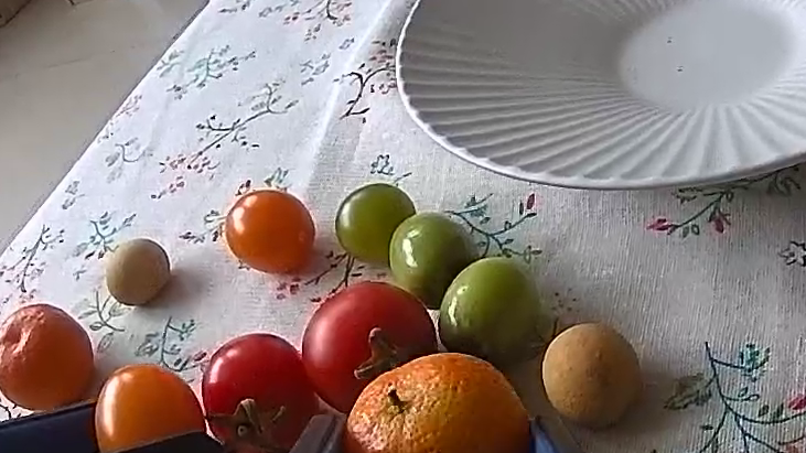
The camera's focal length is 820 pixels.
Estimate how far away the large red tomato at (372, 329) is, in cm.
23.0
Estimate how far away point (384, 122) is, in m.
0.332
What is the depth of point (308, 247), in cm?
29.2
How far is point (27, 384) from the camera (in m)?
0.277
